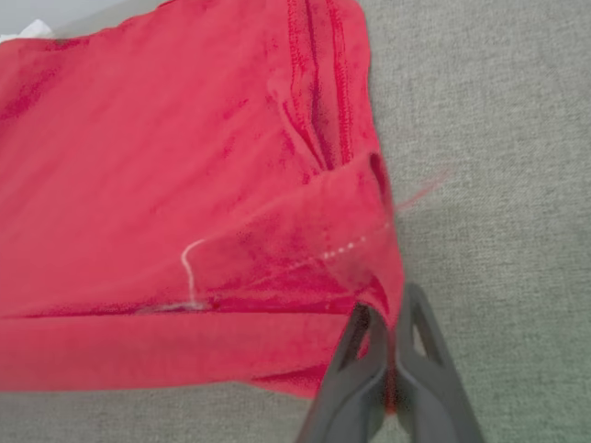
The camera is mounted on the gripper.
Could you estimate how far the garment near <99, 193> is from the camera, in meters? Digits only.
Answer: 0.235
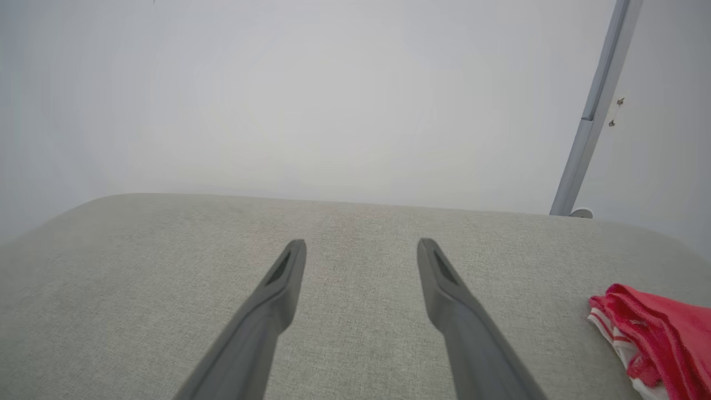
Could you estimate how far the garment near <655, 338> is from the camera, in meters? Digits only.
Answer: 0.170
